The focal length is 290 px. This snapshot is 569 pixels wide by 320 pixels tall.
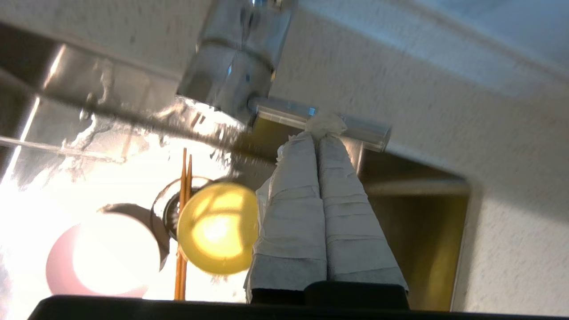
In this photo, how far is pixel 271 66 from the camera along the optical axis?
0.160m

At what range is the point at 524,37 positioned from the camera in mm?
231

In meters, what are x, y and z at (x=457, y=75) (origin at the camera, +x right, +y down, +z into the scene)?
(0.171, -0.085, 0.285)

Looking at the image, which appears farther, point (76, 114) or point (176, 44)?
point (76, 114)

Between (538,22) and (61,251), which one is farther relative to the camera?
(61,251)

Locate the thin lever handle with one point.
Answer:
(362, 133)

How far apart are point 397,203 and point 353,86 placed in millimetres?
200

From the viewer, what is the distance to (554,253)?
30.1 cm

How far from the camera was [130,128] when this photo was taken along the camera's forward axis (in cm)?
39.8

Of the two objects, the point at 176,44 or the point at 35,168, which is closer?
the point at 176,44

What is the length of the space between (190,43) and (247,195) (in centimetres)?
23.3

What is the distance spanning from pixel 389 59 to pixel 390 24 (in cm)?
3.2

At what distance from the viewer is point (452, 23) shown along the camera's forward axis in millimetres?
232

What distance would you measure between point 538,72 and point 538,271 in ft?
0.661

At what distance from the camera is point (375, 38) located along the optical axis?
0.260 m

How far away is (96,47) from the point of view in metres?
0.203

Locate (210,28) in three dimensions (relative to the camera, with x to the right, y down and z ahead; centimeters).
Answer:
(-4.1, -7.1, 15.4)

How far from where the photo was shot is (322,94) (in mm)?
246
